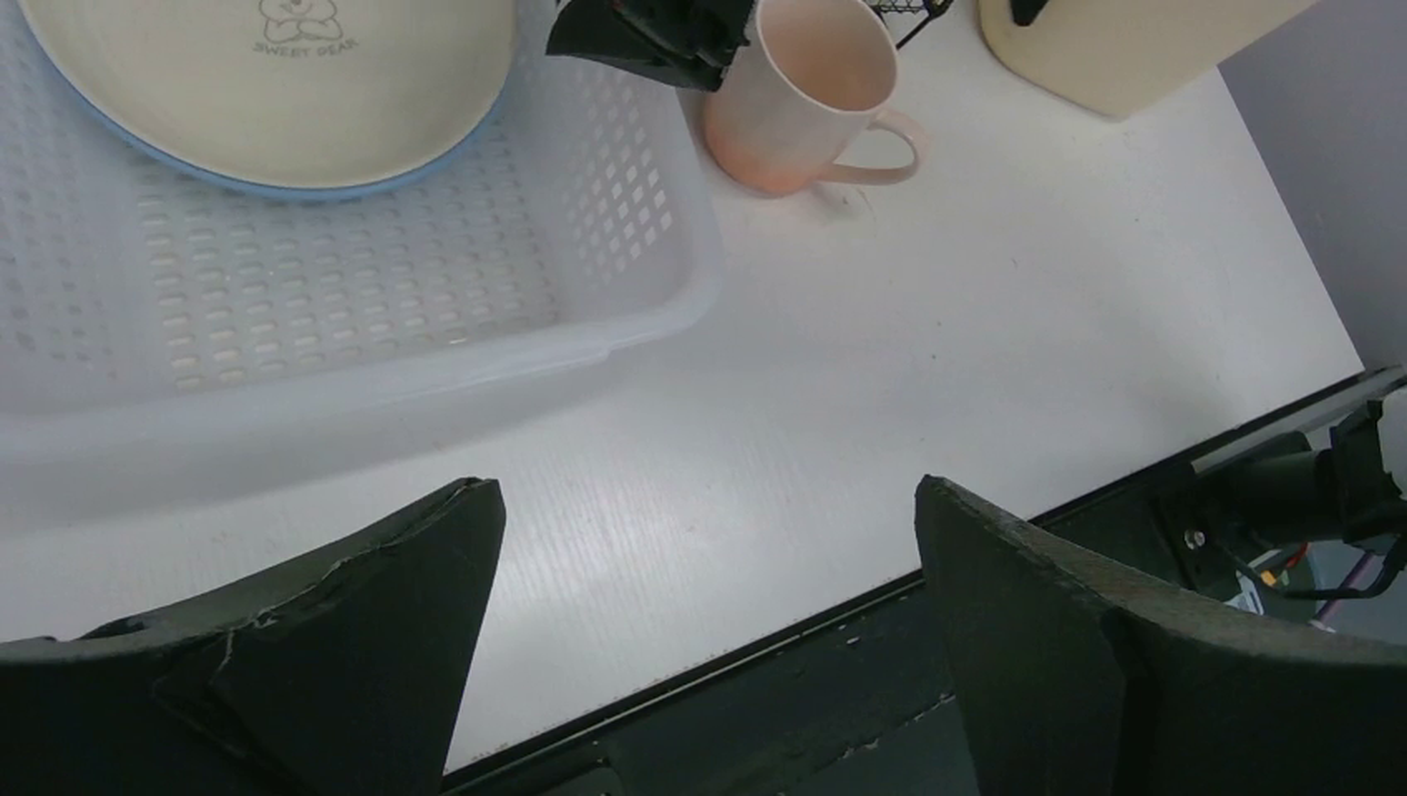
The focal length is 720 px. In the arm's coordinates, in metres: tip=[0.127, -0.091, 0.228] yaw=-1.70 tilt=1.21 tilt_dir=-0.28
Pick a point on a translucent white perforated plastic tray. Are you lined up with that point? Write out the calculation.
Translucent white perforated plastic tray: pixel (218, 310)
Where the gripper would land, going straight down: (520, 573)
Offset right in the picture ~ -0.144 m
Offset up in the picture ~ 0.112 m
Picture right, in the arm's axes = (cos(yaw), sin(yaw)) = (cos(-1.70), sin(-1.70)) = (-0.129, -0.992)
Picture up, in the arm's axes = (-sin(yaw), cos(yaw)) = (0.992, -0.129)
Move = offset right * picture right + offset up * picture up = -0.144 * (-0.129, -0.992) + 0.112 * (0.992, -0.129) = (0.130, 0.128) m
Goal = tip + move = (0.127, -0.091) + (0.130, 0.128) = (0.257, 0.037) m
Length of the move = sqrt(0.130**2 + 0.128**2) = 0.182 m
Lined up (within 0.02 m)? 0.182 >= 0.02, so no
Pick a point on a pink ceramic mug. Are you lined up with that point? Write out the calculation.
Pink ceramic mug: pixel (798, 100)
Where the gripper would land, going straight down: (520, 573)
Offset right in the picture ~ 0.107 m
Offset up in the picture ~ 0.233 m
Picture right, in the arm's axes = (cos(yaw), sin(yaw)) = (cos(-1.70), sin(-1.70)) = (-0.129, -0.992)
Picture up, in the arm's axes = (-sin(yaw), cos(yaw)) = (0.992, -0.129)
Move = offset right * picture right + offset up * picture up = 0.107 * (-0.129, -0.992) + 0.233 * (0.992, -0.129) = (0.217, -0.136) m
Goal = tip + move = (0.127, -0.091) + (0.217, -0.136) = (0.344, -0.227) m
Length of the move = sqrt(0.217**2 + (-0.136)**2) = 0.256 m
Lined up (within 0.02 m)? 0.256 >= 0.02, so no
